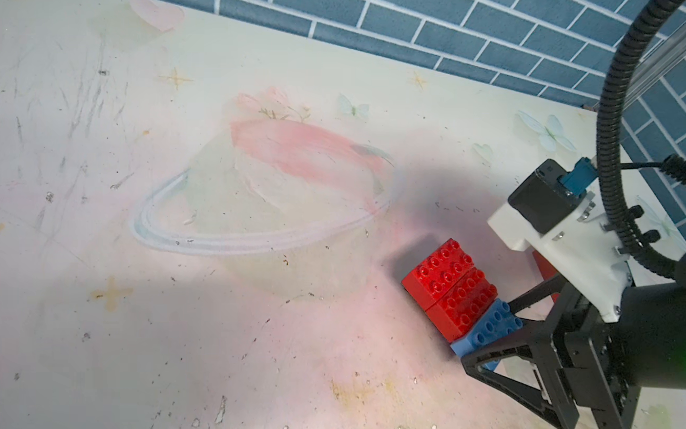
Is the point at column 32, row 116 more remote from the camera than the point at column 613, row 396? (Y/N) Y
Is the point at column 96, row 247 or is the point at column 526, row 93 the farther one from the camera? Tell me briefly. The point at column 526, row 93 is further.
is the point at column 461, row 384 nearer to camera compared to the point at column 152, row 313
(Y/N) N
